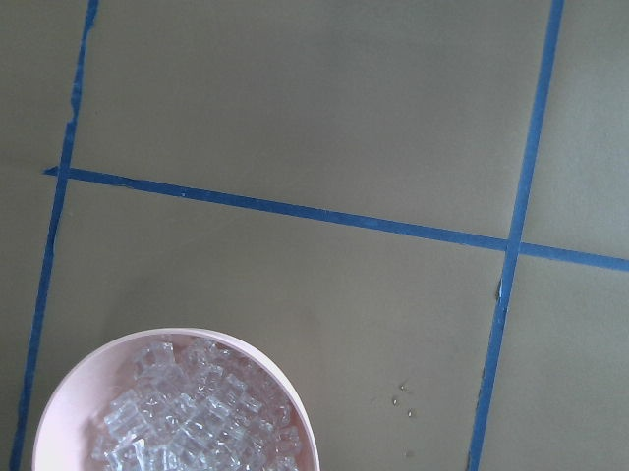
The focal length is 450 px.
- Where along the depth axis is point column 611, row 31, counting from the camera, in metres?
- Around 0.379 m
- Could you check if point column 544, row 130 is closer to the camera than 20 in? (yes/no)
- Yes
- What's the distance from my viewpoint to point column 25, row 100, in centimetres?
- Around 41.7 cm
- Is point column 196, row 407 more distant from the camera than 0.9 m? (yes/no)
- No
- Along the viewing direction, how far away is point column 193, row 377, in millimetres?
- Around 366 mm
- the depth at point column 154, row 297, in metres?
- Around 0.409 m
